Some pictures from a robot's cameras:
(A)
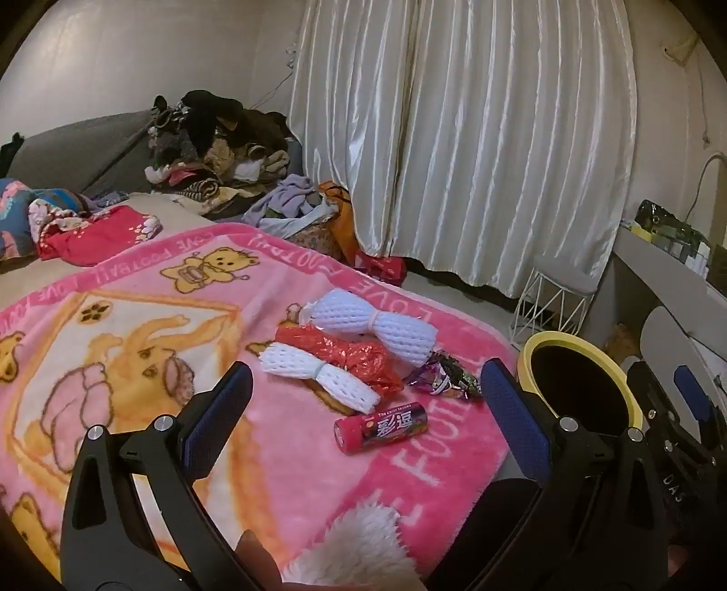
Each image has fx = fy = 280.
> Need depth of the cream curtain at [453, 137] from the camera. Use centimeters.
126.9 centimeters.
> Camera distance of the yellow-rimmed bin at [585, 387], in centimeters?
I'd estimate 39.4 centimeters.
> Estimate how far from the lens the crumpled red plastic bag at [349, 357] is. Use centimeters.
I'd say 29.8 centimeters.
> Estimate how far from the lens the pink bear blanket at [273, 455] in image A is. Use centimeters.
Depth: 22.5 centimeters.
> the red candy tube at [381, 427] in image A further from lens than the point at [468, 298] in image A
no
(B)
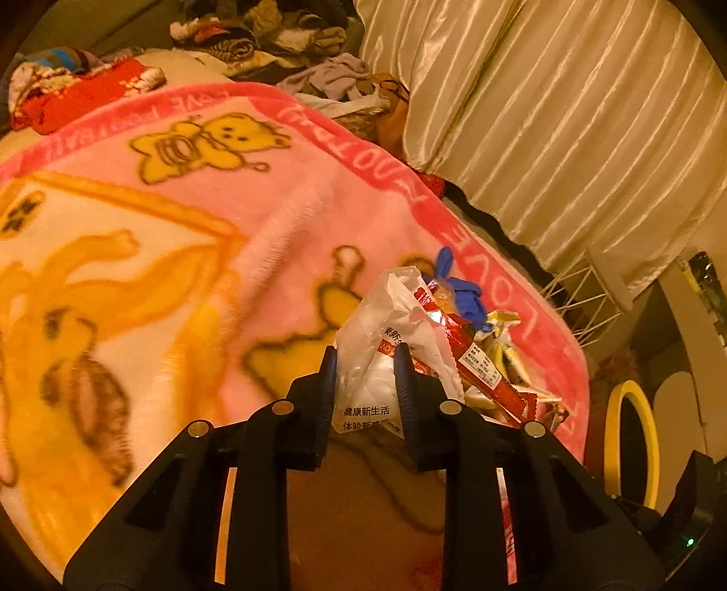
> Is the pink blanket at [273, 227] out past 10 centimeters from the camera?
yes
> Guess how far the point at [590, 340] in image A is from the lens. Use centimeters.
It's about 123.4 centimeters away.
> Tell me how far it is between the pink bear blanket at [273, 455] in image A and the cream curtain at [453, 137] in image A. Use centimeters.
About 153.1 centimeters, straight-line.
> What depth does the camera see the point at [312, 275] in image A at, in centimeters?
52.1 centimeters, roughly.
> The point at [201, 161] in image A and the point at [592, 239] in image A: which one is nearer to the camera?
The point at [592, 239] in image A is closest.
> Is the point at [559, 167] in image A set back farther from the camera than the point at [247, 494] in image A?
yes
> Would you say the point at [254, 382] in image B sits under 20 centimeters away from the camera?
yes
